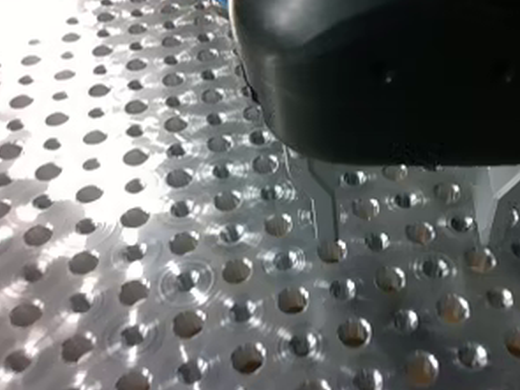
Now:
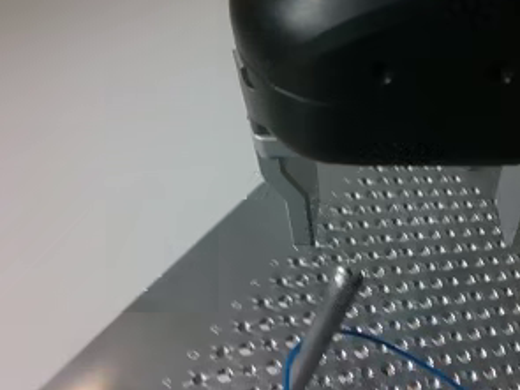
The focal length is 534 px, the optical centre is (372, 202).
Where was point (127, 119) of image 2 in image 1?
out of view
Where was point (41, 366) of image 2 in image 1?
out of view
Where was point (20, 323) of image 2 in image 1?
out of view
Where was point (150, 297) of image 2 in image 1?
out of view
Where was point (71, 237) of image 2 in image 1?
out of view
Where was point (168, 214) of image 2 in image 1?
out of view
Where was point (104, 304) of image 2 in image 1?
out of view
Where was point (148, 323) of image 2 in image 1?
out of view
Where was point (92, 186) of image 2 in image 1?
out of view
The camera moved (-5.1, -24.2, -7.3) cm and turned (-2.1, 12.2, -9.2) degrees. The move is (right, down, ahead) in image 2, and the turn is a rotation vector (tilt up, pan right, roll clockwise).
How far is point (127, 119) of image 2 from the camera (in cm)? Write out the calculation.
In image 1: out of view, so can't triangulate
Depth: about 41.6 cm
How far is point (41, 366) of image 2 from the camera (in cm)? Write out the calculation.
In image 1: out of view, so can't triangulate
Depth: about 29.0 cm
